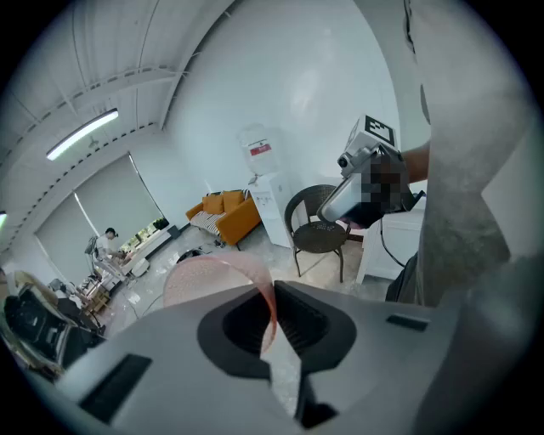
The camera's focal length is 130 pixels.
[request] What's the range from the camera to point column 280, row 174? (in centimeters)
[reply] It's about 121.0 cm away.
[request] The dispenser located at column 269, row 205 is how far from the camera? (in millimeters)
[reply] Looks like 1287 mm.
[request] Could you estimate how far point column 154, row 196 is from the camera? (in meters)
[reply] It's roughly 2.497 m from the lens.
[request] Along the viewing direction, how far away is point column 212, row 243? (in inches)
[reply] 85.4 in or so.
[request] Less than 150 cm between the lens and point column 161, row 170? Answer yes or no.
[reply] No
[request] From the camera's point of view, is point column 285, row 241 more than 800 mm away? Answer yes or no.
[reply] Yes
